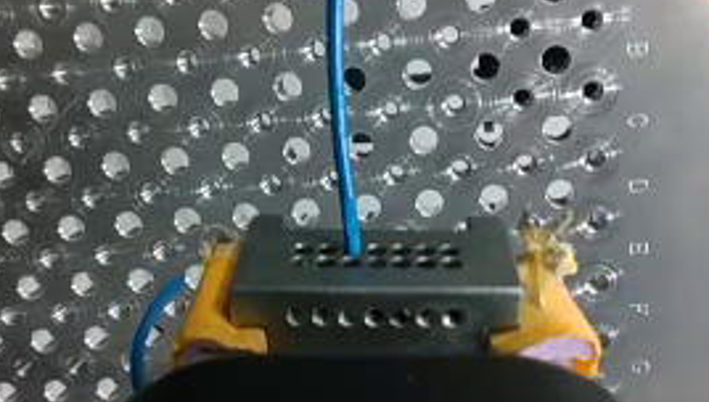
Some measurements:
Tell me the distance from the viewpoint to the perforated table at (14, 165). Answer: 0.265 metres
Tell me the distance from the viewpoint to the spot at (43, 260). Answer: 0.276 metres
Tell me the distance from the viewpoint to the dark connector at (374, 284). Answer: 0.116 metres
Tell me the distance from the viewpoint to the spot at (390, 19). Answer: 0.238 metres
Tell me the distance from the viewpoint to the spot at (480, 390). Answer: 0.085 metres
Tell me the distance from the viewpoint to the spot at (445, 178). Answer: 0.253 metres
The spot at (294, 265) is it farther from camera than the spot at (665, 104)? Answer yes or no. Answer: no
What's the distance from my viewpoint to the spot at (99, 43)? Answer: 0.250 metres
